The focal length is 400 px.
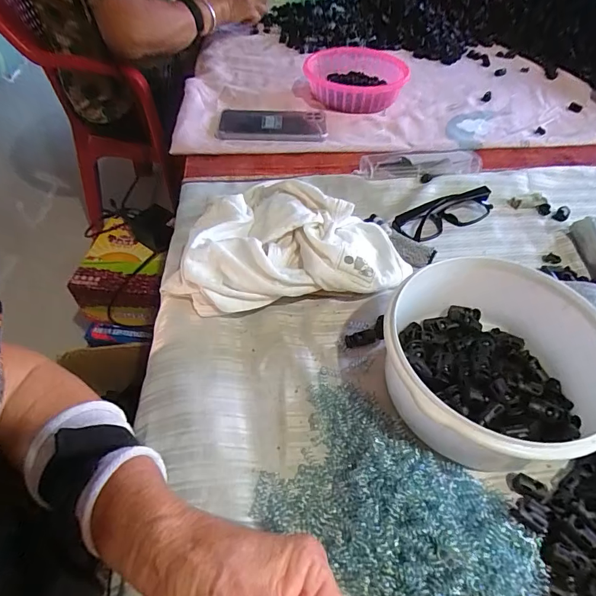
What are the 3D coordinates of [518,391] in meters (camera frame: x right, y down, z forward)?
(0.163, 0.069, 0.297)

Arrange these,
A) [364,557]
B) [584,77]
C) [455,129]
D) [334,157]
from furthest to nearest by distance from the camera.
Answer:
[584,77]
[455,129]
[334,157]
[364,557]

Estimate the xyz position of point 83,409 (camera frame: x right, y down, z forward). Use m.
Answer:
(-0.141, 0.074, 0.266)

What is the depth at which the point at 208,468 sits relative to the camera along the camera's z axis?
0.287 meters

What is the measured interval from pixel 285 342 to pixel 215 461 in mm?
118

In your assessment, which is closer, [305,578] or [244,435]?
[305,578]

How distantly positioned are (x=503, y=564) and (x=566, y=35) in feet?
3.671

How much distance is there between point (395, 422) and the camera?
31.2cm

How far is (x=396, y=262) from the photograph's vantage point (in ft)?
1.324

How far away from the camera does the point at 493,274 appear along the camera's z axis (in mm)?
332

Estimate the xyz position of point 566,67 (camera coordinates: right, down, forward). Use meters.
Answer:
(0.550, -0.474, 0.828)

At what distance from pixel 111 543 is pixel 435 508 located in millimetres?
192

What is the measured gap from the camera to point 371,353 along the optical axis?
36.1 centimetres

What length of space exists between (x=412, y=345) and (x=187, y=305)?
0.688 ft

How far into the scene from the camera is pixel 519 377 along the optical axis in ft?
1.007

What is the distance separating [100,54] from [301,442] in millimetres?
745

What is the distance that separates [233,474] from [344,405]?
0.099m

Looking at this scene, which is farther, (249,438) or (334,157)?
(334,157)

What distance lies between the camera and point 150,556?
7.54 inches

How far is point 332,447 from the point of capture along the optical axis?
0.993ft

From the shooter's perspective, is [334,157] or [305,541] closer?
[305,541]

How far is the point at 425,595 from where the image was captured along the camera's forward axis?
9.28 inches

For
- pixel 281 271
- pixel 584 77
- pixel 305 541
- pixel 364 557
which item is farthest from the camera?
pixel 584 77
